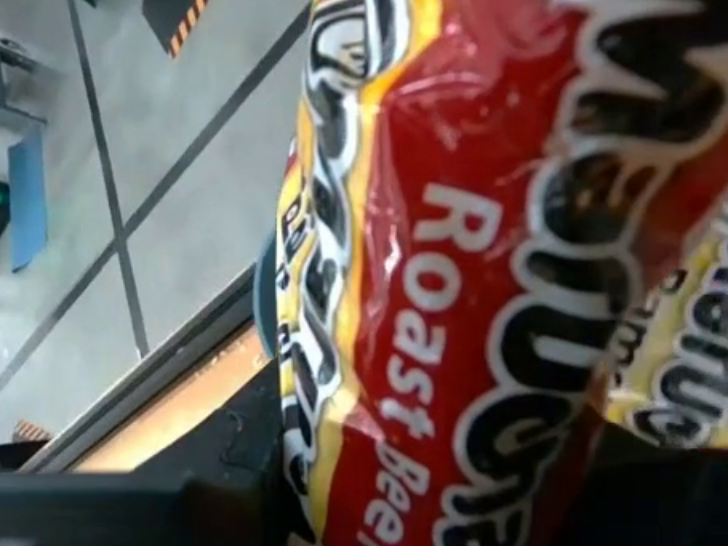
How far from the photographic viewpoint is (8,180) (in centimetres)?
294.0

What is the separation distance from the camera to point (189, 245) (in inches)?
66.27

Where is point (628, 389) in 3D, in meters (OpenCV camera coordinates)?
(0.057, 0.025, 0.115)

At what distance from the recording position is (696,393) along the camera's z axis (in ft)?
0.364

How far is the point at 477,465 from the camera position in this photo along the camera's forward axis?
57 millimetres

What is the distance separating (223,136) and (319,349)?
1.730 meters

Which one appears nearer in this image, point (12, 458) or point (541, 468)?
point (541, 468)

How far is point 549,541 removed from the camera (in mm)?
65

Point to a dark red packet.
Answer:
(517,242)

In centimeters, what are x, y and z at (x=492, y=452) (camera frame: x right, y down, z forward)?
(1.4, 1.9, 5.7)

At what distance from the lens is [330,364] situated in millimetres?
63

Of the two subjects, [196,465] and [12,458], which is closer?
[196,465]

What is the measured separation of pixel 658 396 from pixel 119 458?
0.365 meters

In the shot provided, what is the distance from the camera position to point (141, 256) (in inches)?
73.15

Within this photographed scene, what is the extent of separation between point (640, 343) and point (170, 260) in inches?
69.95

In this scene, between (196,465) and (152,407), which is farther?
(152,407)

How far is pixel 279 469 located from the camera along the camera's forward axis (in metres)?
0.062
